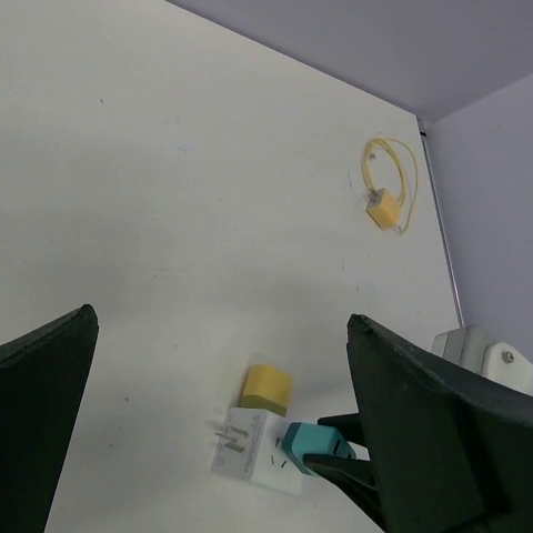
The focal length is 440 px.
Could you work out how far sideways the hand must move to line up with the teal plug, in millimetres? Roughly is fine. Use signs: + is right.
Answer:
57
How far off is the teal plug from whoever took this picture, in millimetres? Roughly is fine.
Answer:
335
